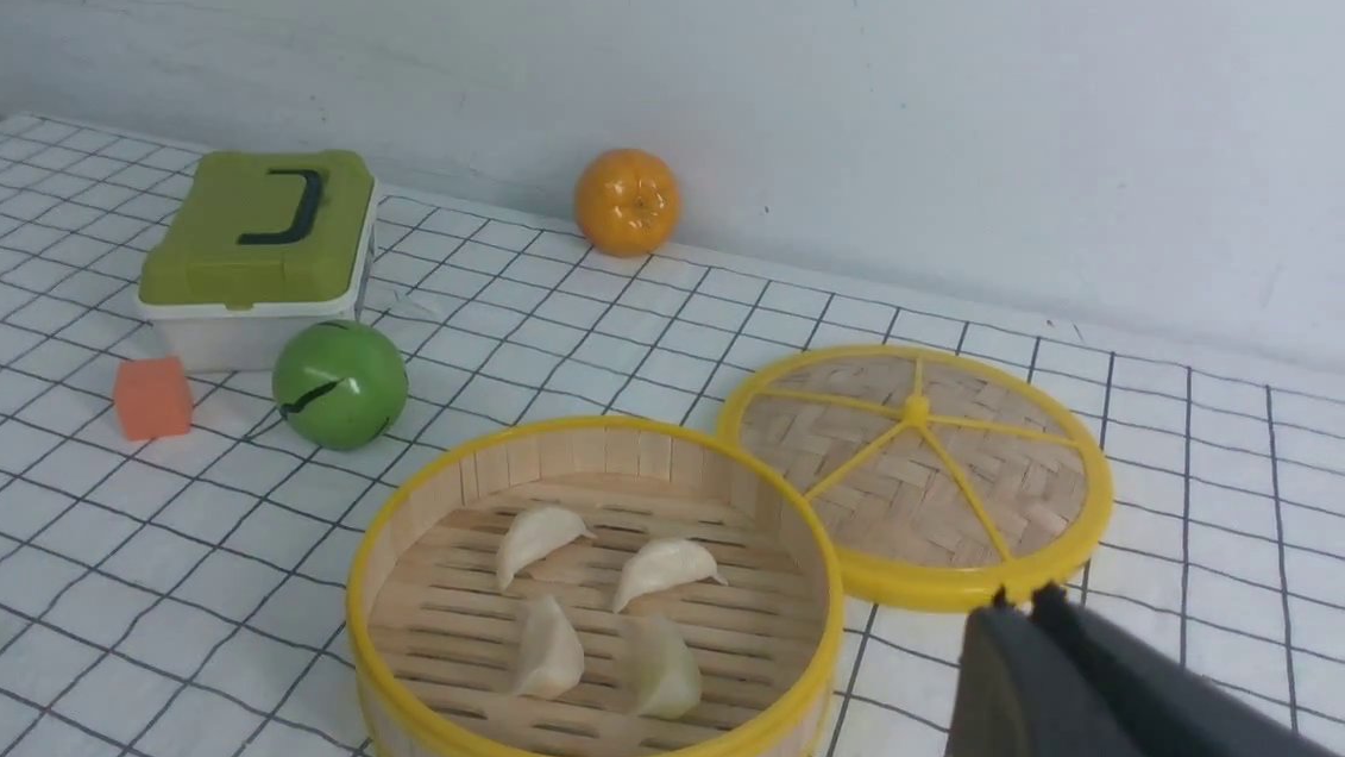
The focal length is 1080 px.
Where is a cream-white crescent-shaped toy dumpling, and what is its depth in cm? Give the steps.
Location: (671, 562)
Opposite edges: (619, 580), (712, 556)
Size in the image = sqrt((712 - 619)^2 + (580 - 556)^2) = 96 px
Real size ≈ 4.7 cm
Depth = focal length * real size / size in the image = 1080 * 4.7 / 96 = 52.9 cm
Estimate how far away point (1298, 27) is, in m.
0.62
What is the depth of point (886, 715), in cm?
49.8
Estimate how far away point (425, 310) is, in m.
0.77
